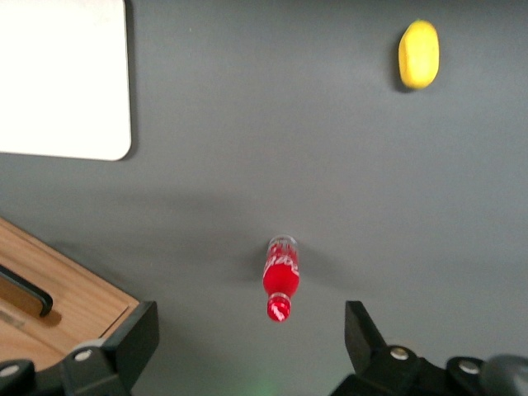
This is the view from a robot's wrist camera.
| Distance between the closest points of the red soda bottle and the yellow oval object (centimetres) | 29 cm |
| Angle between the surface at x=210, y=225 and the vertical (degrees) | 90° |
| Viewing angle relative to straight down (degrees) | 15° |
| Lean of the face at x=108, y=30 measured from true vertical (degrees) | 89° |
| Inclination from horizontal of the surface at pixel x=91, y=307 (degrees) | 89° |
